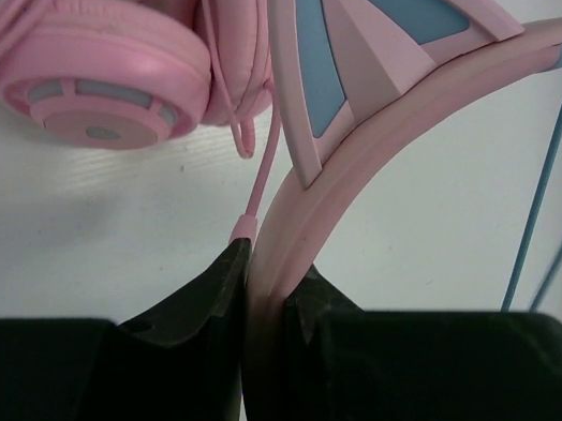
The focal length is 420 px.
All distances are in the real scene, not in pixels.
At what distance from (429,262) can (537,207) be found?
0.737 ft

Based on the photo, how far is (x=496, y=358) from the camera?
32 mm

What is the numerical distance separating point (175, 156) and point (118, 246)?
7.1 centimetres

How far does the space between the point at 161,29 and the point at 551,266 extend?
657 mm

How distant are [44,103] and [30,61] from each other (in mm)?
21

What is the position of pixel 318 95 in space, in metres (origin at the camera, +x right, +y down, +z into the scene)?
(0.008, -0.024, 0.086)

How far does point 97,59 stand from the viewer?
0.166m

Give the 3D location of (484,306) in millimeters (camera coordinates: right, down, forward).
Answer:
(266, 126, 545)

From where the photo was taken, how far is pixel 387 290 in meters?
0.433

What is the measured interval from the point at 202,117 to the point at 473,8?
16.2cm

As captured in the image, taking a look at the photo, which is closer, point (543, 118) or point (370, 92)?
point (370, 92)

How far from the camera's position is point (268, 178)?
12.87 inches

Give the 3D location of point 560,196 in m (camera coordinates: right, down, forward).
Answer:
(0.428, -0.021, 0.633)

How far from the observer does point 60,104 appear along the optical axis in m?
0.180

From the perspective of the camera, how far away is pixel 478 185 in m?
0.503

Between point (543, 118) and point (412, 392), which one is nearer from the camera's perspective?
point (412, 392)

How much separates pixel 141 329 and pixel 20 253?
0.217 m

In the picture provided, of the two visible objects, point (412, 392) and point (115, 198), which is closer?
point (412, 392)

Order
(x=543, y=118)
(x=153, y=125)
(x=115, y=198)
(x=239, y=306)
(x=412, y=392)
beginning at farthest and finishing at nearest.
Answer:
(x=543, y=118), (x=115, y=198), (x=153, y=125), (x=239, y=306), (x=412, y=392)

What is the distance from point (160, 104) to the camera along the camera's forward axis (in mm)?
193

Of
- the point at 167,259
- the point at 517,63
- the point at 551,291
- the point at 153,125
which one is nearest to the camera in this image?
the point at 517,63

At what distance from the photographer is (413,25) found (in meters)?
0.083

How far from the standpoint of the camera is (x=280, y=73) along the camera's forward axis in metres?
0.085
